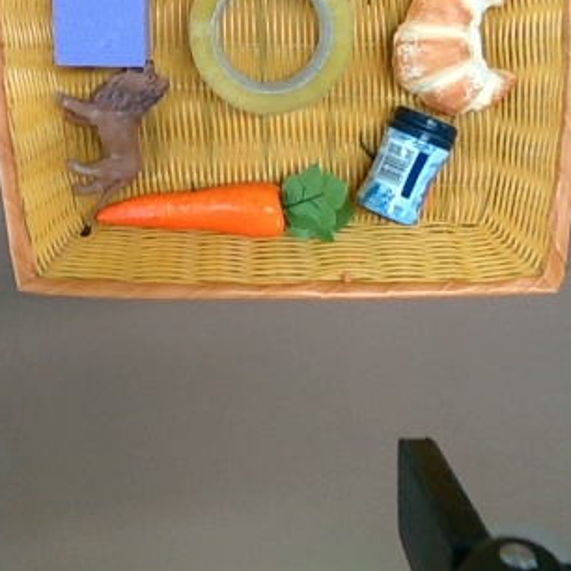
If we keep only the pixel columns to the right of the golden croissant at (x=441, y=66)'s center, is the purple cube at (x=101, y=4)'s center kept?
no
Moving sideways, through which edge could the golden croissant at (x=441, y=66) leave the frame only after the longer trip: left or right?
left
Does the purple cube at (x=101, y=4) fall inside the left half of the frame?
yes
If the robot must push one through a tight opening, which is the riskier choice, the tape at (x=265, y=97) or the purple cube at (x=101, y=4)?
the tape
Mirror this picture across its horizontal midline: is the small dark-lidded blue jar at (x=420, y=140) now left or right of centre?
right
When resizing the outline of the purple cube at (x=101, y=4) to match the tape at (x=265, y=97), would a scale factor above 1 be an error?
no
